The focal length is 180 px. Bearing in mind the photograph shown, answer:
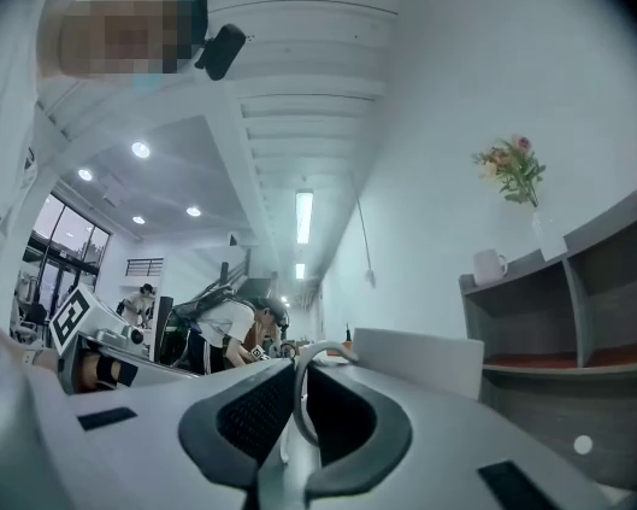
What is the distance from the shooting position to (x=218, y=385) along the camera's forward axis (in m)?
0.058

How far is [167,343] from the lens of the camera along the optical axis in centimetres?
98.5

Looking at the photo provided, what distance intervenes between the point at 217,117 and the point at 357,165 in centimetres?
157.5

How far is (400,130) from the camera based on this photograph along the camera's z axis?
1.052 meters

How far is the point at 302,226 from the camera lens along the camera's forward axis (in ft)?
9.349

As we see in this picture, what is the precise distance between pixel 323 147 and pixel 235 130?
0.981 m

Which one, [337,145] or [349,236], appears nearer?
[337,145]

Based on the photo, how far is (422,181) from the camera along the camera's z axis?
2.968 ft

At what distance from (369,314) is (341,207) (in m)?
1.859

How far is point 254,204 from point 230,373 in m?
2.728

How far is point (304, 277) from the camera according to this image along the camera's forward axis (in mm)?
4474

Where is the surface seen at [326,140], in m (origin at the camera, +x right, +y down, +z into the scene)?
(0.108, -1.280, 1.881)

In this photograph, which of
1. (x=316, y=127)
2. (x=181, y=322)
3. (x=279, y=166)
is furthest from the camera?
(x=279, y=166)

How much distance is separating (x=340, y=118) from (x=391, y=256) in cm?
144.9

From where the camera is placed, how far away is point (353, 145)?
1.932 meters

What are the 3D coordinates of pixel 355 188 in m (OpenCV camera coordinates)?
(0.464, -0.820, 2.195)

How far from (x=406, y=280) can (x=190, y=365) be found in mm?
1540

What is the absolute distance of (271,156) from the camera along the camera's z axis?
2047 millimetres

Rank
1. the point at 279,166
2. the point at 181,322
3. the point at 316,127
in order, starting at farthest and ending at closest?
the point at 279,166, the point at 316,127, the point at 181,322

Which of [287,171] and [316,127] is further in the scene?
[287,171]

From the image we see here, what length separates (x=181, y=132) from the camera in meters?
1.639

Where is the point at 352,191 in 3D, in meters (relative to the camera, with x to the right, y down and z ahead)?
(0.461, -0.868, 2.418)

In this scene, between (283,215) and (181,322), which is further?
(283,215)
